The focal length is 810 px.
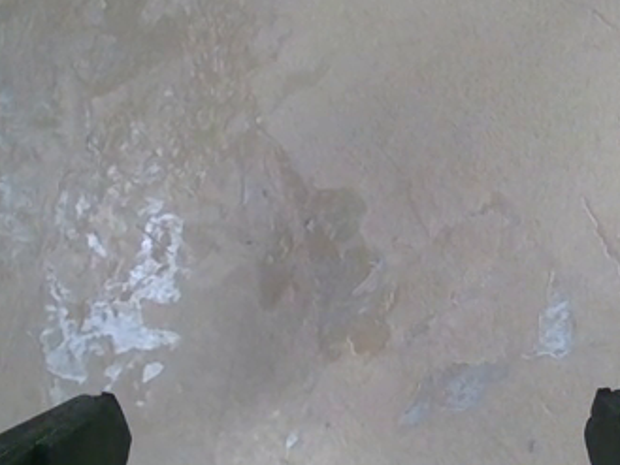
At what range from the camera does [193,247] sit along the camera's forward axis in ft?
0.91

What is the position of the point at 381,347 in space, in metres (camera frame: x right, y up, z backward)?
(0.025, -0.039, -0.271)

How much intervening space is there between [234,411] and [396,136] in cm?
10.7

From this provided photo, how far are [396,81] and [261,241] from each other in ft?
0.23

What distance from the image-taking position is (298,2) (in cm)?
27.6

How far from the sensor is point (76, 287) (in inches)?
11.07

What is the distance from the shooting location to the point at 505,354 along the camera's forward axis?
0.874 ft

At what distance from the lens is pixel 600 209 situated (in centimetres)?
26.4

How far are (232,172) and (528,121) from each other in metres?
0.10

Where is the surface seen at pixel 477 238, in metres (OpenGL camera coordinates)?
(0.057, -0.002, -0.268)

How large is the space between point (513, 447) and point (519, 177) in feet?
0.30

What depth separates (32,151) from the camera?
0.931 feet

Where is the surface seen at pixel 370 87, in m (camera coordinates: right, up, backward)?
(0.021, 0.048, -0.273)

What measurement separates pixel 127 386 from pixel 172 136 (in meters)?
0.09

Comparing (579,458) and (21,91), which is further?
(21,91)

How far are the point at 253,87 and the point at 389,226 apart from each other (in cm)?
6.5

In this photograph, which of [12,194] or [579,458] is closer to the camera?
[579,458]

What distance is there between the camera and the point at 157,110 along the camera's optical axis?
11.02 inches

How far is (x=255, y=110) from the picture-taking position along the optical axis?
277 millimetres

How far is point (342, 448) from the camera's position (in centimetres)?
27.1
